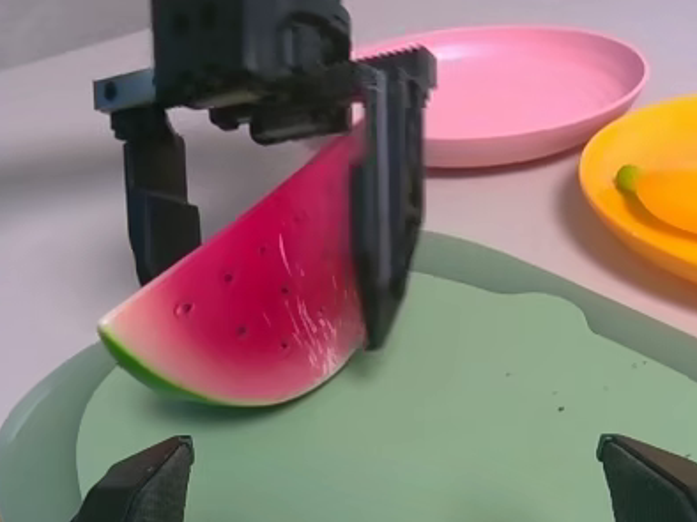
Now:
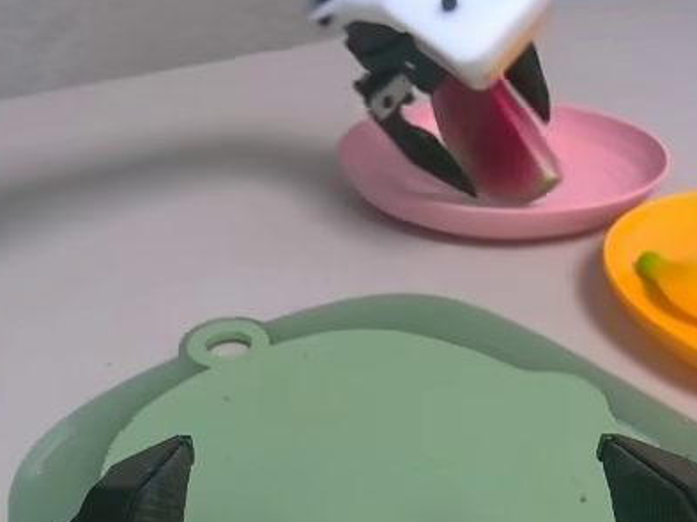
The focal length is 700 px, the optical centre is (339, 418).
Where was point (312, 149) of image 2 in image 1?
hidden
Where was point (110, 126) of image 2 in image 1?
[75, 94]
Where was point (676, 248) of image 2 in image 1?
[654, 159]
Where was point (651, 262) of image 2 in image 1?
[630, 176]
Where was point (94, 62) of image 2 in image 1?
[59, 33]
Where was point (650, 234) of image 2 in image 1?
[626, 147]
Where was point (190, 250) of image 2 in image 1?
hidden
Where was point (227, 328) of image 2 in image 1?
hidden
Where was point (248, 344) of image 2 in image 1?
hidden
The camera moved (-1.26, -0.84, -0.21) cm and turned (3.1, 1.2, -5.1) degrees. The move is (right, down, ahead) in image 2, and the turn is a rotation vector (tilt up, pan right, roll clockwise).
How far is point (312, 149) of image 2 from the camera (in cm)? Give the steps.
Match in image 1: hidden, so can't triangulate
Depth by eye ≈ 50.2 cm
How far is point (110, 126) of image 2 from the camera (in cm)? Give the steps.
Match in image 1: (75, 94)
Lens distortion: small
Corrected for the turn = (75, 94) rotated by (-3.1, -1.2, 5.1) degrees = (93, 114)
Shift in x = 93 − 110 = -17 px
Pixels from centre = 93 − 339 = -246 px
Depth = (focal length × move right − pixels from centre × move ahead) ÷ shift = (700 × (-1.26) − (-246) × (-0.21)) ÷ (-17) = (-882 − 51.66) ÷ (-17) = -933.66 ÷ (-17) = 54.9 cm
